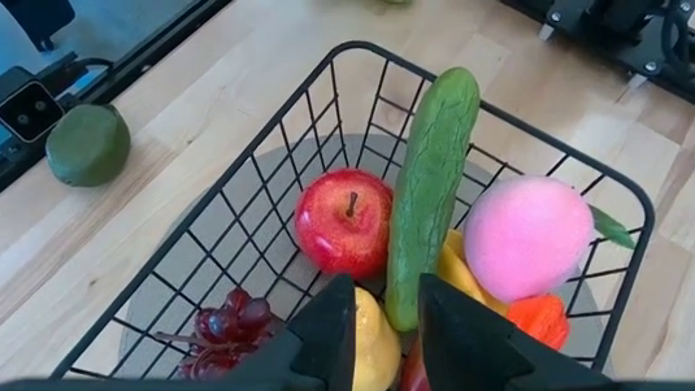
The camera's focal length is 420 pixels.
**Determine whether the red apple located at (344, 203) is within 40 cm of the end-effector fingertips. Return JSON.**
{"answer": true}

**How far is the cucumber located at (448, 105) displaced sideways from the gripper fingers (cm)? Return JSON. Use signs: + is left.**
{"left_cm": -5.4}

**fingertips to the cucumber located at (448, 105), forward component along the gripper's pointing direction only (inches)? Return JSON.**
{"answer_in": 6.2}

